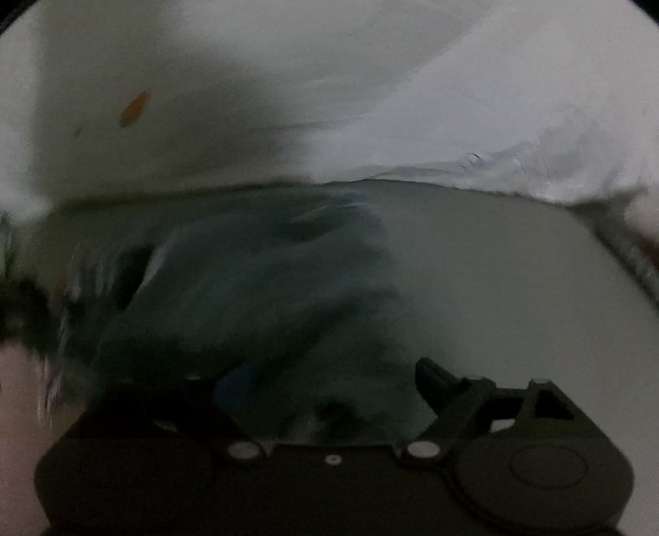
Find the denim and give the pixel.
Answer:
[255,289]

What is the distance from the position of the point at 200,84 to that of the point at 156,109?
74 mm

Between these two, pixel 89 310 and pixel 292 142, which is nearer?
pixel 89 310

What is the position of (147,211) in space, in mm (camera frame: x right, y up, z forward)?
(-232, 90, 318)

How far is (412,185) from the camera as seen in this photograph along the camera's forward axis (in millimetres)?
343

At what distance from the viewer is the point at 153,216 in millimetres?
308

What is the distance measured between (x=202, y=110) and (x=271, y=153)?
11.0cm

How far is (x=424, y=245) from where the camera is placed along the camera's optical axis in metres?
0.25

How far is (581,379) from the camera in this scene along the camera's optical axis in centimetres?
15.0

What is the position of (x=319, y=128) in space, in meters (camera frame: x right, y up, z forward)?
(-0.021, 0.193, 0.344)

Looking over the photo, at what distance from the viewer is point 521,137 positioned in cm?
33.3

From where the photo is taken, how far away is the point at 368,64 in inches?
11.36

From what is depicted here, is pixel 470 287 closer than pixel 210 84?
Yes

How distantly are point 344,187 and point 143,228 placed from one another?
0.24 m

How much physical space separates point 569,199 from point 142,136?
632 millimetres

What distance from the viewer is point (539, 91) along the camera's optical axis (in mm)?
279

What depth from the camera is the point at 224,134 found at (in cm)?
33.8

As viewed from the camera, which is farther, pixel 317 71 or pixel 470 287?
pixel 317 71
